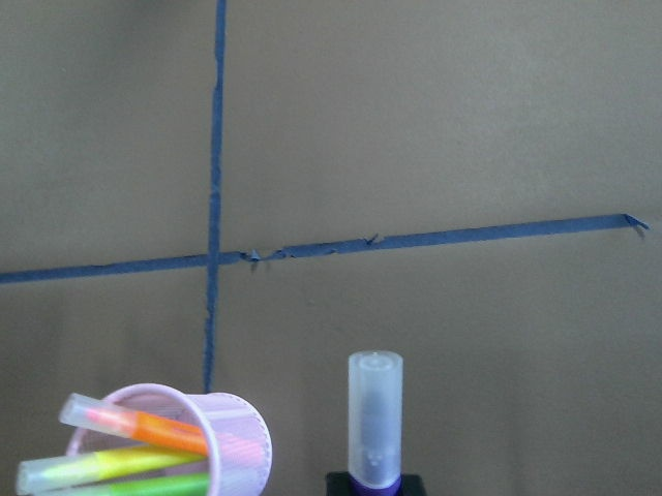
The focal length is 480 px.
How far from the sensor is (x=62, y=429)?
37.0cm

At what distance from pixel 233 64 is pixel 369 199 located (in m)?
0.19

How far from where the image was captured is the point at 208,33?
457 mm

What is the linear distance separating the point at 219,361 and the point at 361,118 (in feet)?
0.73

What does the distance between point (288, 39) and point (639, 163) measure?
305 millimetres

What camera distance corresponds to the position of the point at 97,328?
39.0 cm

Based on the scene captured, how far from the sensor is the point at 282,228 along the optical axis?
381 mm

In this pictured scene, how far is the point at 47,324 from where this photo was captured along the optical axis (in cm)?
40.1

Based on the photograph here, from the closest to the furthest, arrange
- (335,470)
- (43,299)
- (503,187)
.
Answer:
(335,470)
(503,187)
(43,299)

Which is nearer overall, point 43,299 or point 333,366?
point 333,366

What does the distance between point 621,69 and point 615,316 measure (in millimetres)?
190

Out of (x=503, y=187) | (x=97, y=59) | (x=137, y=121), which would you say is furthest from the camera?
(x=97, y=59)

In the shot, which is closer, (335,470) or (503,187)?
(335,470)

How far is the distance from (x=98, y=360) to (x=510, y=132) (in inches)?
14.50

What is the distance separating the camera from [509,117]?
0.37 metres

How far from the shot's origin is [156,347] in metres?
0.37

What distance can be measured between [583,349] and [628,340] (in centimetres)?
2.8

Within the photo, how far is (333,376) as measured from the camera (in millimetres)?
339

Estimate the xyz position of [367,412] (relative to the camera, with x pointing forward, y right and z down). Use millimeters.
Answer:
(168, 12, 58)

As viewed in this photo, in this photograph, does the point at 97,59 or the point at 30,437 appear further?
the point at 97,59

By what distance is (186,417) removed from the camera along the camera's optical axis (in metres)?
0.28

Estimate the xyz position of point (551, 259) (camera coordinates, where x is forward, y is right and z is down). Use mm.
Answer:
(332, 152, 9)

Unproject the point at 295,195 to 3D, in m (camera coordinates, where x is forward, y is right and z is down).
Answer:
(0.387, -0.030, -0.041)
